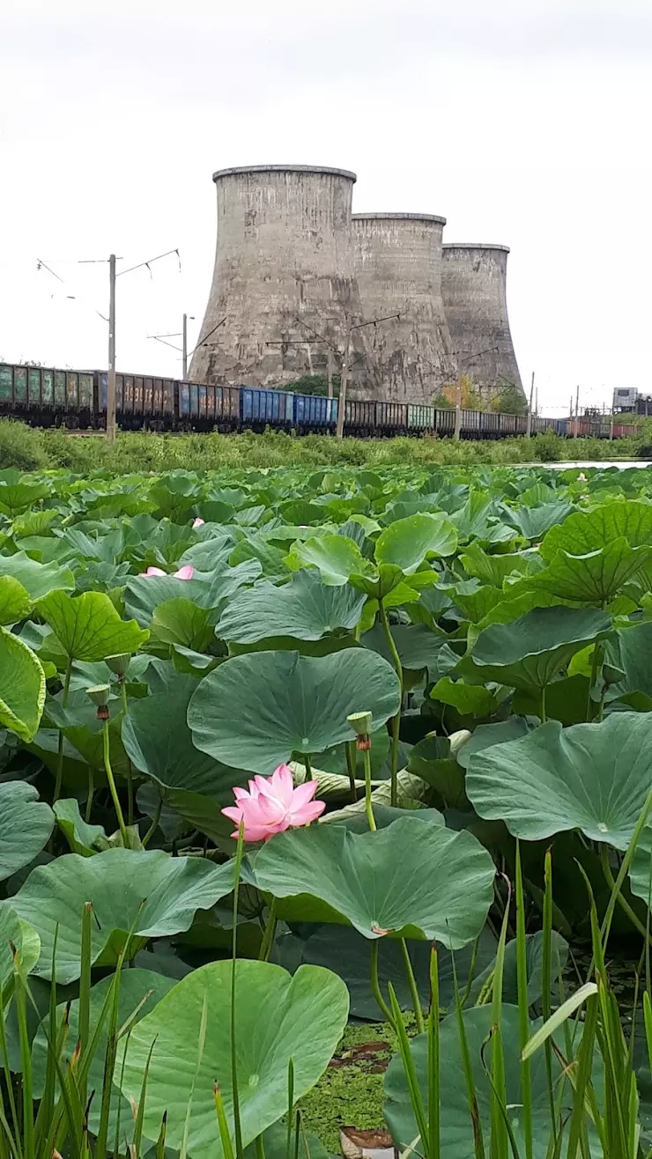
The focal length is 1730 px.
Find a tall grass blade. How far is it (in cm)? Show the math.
Pixel: (84, 992)
Edges: (84, 1106), (86, 902)
Size in pixels = sqrt((86 - 84)^2 + (1106 - 902)^2) = 204 px
Physical size ≈ 37.6 cm
Distance from the camera = focal length * physical size / size in pixels = 1730 * 37.6 / 204 = 318.9 cm
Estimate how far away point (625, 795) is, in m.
3.309
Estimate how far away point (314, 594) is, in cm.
352.2
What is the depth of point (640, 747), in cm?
331.7
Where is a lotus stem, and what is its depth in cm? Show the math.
Pixel: (396, 715)
Edges: (381, 600), (396, 803)
Size in pixels = sqrt((396 - 381)^2 + (803 - 600)^2) = 204 px
Physical size ≈ 40.8 cm
Distance from the camera = focal length * physical size / size in pixels = 1730 * 40.8 / 204 = 346.0 cm
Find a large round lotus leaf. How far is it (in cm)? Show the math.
Pixel: (384, 880)
Edges: (255, 864), (491, 891)
Size in pixels = sqrt((491 - 255)^2 + (891 - 864)^2) = 238 px
Physical size ≈ 44.9 cm
Distance from the camera = focal length * physical size / size in pixels = 1730 * 44.9 / 238 = 326.4 cm
